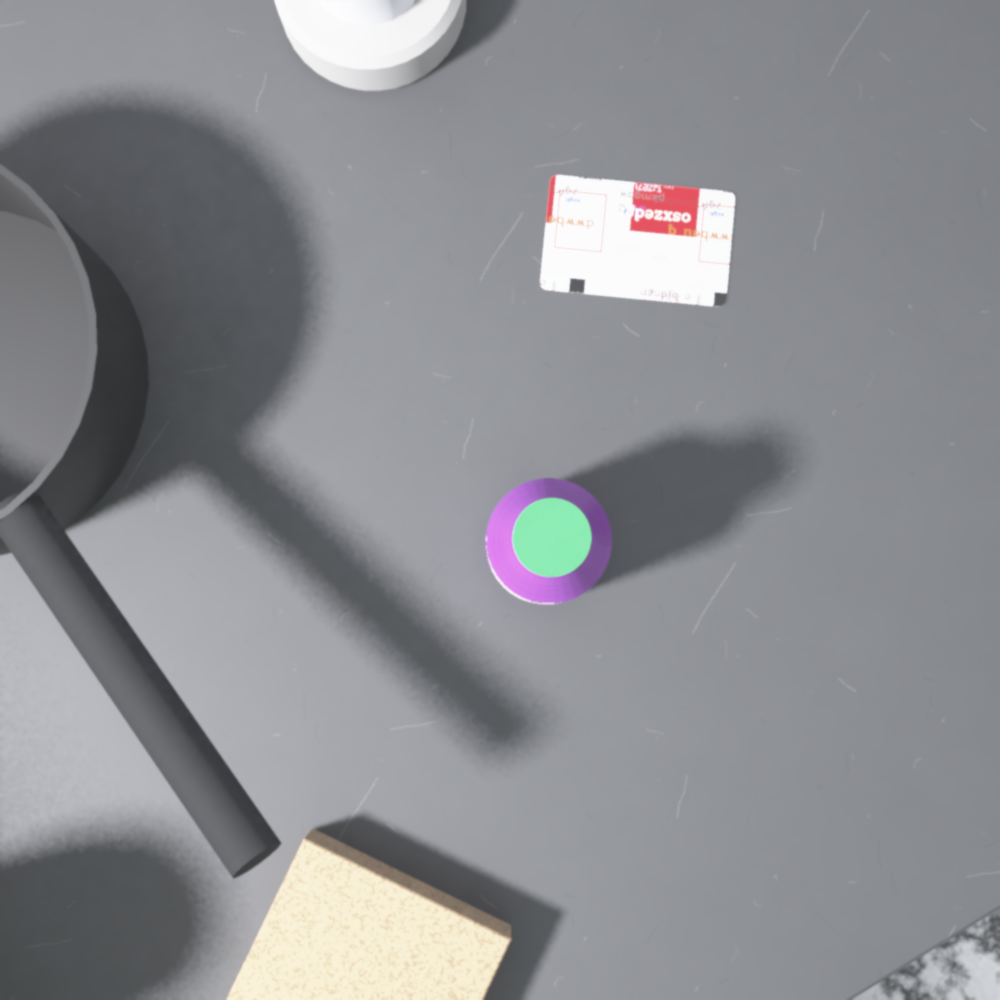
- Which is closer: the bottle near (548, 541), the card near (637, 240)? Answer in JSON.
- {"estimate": "bottle"}
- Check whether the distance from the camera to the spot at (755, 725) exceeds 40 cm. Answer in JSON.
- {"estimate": true}
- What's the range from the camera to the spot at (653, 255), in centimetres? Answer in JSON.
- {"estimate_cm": 66.5}
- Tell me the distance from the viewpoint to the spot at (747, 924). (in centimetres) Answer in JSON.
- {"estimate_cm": 64.5}
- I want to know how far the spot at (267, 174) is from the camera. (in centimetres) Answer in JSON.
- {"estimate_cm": 66.9}
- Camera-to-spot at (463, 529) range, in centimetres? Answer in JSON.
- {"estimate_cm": 65.7}
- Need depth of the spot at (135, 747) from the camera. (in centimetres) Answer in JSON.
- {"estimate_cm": 65.0}
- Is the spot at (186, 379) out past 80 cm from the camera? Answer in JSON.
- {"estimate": false}
